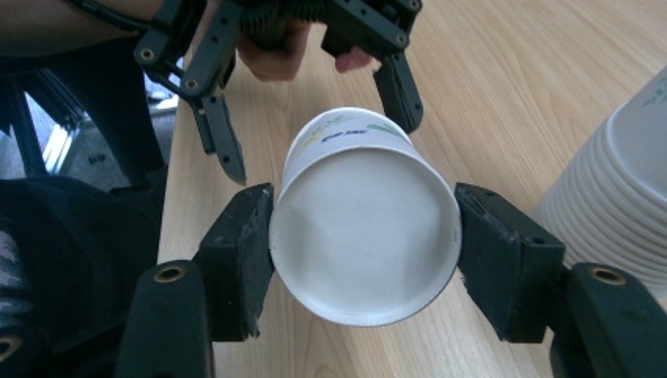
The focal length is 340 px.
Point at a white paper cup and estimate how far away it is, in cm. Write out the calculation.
Pixel: (367, 218)
Edge pixels: (278, 197), (459, 244)
Span in pixels = √((459 - 278)² + (244 - 197)²) = 187 px
Physical span ≈ 4.8 cm
Distance = focal length · physical span / span in pixels = 340 · 4.8 / 187 = 8.7 cm
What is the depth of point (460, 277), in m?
0.209
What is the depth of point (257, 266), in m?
0.081
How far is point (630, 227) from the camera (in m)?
0.136
